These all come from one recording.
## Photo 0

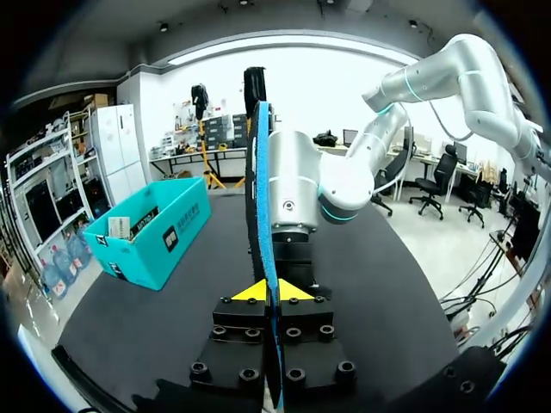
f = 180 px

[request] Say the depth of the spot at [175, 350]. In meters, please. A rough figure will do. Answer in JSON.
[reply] {"result_m": 0.2}
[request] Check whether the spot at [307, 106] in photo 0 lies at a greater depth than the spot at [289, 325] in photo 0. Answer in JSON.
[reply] {"result": true}
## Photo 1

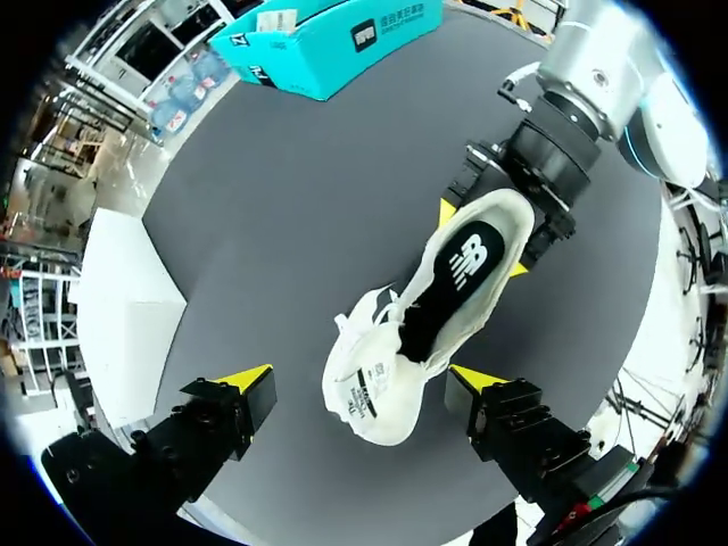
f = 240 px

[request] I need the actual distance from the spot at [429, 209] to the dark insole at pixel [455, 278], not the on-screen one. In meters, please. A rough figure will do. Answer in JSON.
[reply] {"result_m": 0.1}
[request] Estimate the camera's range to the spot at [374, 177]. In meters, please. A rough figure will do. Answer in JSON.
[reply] {"result_m": 0.3}
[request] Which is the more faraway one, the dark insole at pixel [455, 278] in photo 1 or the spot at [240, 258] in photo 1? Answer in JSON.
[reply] {"result": "spot at [240, 258] in photo 1"}
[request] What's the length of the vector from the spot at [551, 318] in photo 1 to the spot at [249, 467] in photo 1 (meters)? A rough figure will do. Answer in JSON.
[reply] {"result_m": 0.5}
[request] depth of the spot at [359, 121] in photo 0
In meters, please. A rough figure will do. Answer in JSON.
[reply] {"result_m": 2.5}
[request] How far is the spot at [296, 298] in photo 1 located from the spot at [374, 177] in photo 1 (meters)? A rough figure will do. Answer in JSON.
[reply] {"result_m": 0.2}
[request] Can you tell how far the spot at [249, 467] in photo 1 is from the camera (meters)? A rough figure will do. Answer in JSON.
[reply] {"result_m": 0.3}
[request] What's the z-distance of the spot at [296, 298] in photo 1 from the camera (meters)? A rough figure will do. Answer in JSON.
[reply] {"result_m": 0.3}
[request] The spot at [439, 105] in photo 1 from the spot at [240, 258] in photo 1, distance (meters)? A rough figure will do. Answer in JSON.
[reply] {"result_m": 0.4}
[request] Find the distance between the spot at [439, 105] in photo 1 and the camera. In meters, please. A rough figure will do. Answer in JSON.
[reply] {"result_m": 0.3}
